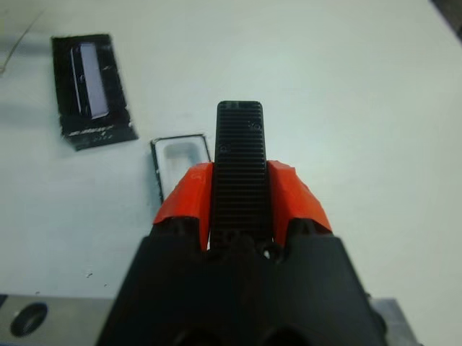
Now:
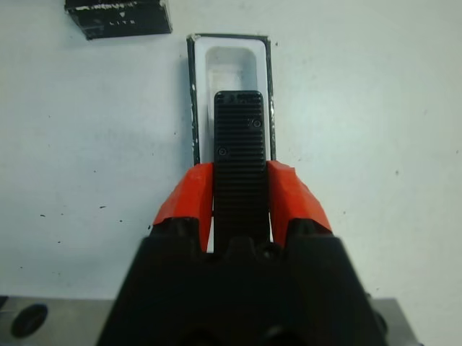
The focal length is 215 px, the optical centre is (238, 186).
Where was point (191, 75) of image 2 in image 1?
[155, 163]
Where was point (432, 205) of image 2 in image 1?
[348, 223]
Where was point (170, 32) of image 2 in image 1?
[137, 138]
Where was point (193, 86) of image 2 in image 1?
[157, 170]
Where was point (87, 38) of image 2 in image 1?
[77, 150]
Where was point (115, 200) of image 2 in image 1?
[100, 265]
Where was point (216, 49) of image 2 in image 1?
[170, 146]
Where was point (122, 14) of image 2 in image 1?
[102, 134]
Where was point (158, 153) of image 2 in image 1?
[134, 221]
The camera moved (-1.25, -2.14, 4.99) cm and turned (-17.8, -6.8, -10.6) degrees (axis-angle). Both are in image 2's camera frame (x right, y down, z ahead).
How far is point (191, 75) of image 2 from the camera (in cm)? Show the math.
In image 1: (155, 163)
Lens distortion: small
Corrected for the turn = (155, 163) rotated by (17.8, 6.8, 10.6) degrees = (189, 79)
Parallax in y = 79 - 75 = 4 px, too small to triangulate
Depth ≈ 12.6 cm
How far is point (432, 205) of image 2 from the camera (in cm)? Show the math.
In image 1: (348, 223)
Lens distortion: small
Corrected for the turn = (348, 223) rotated by (17.8, 6.8, 10.6) degrees = (377, 179)
Parallax in x = 377 - 432 = -55 px
Pixels from centre = 377 - 238 = 139 px
Depth = (focal length · move right - pixels from centre · move ahead) / parallax = (215 · (-1.25) - 139 · 4.99) / (-55) = (-268.75 - 693.61) / (-55) = -962.36 / (-55) = 17.5 cm
